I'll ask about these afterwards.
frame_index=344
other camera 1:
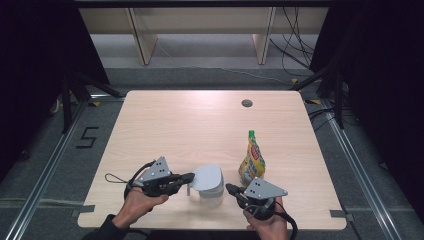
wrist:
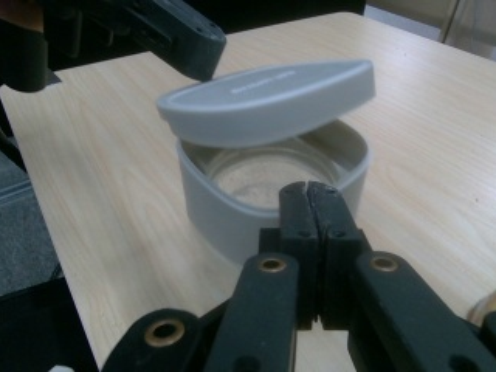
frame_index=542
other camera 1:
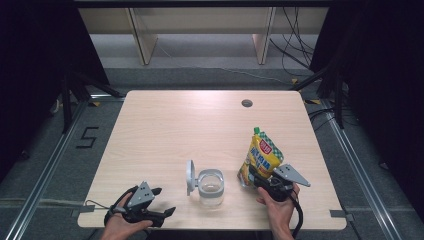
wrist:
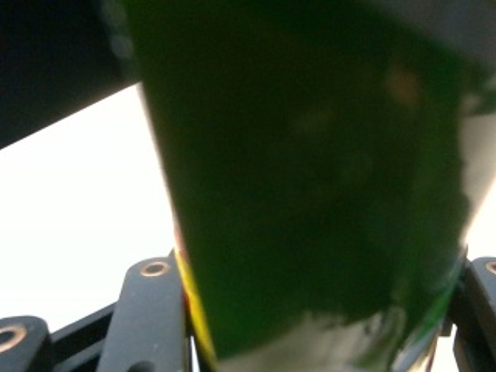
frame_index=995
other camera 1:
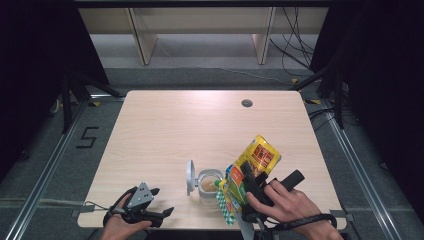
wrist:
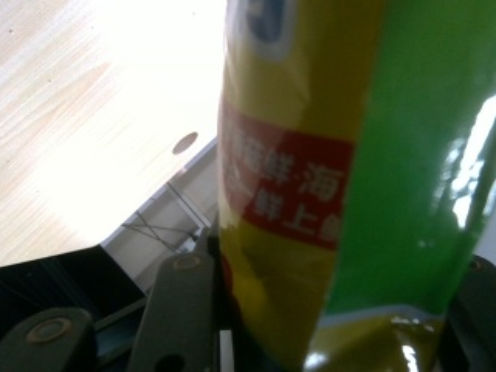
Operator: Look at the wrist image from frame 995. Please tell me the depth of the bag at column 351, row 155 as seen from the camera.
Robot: The bag at column 351, row 155 sits about 0.047 meters away.
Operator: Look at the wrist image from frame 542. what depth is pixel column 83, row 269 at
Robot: It's 0.242 meters away.
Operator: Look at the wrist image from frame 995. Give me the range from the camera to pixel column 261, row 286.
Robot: About 0.062 meters.
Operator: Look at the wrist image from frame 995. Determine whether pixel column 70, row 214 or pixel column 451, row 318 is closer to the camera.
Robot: Pixel column 451, row 318 is closer.
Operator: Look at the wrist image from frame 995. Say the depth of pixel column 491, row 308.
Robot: Looks like 0.060 meters.
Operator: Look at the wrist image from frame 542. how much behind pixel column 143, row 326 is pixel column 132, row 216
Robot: 0.218 meters.
